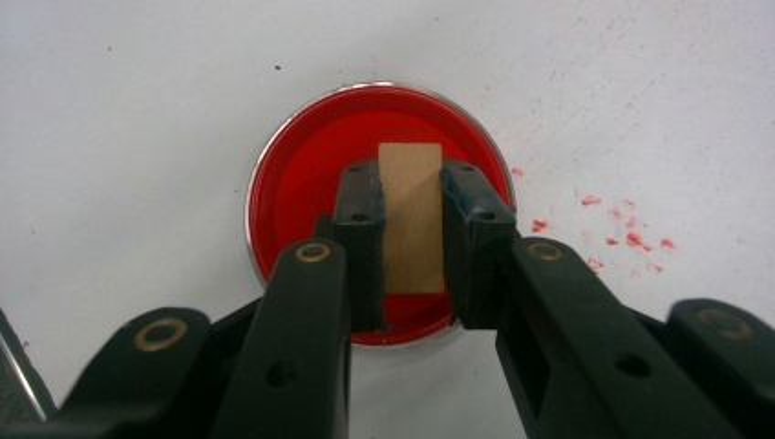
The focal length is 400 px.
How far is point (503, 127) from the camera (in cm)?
13.0
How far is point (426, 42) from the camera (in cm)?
13.4
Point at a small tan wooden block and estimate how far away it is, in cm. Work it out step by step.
Location: (410, 160)
Edges: (410, 143), (412, 291)
Apparent span = √((412 − 410)² + (291 − 143)²) = 148 px
Actual span ≈ 3.8 cm
Distance = focal length × actual span ÷ apparent span = 400 × 3.8 ÷ 148 = 10.3 cm
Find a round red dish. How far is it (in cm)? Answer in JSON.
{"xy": [370, 114], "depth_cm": 12.0}
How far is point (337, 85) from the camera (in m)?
0.13
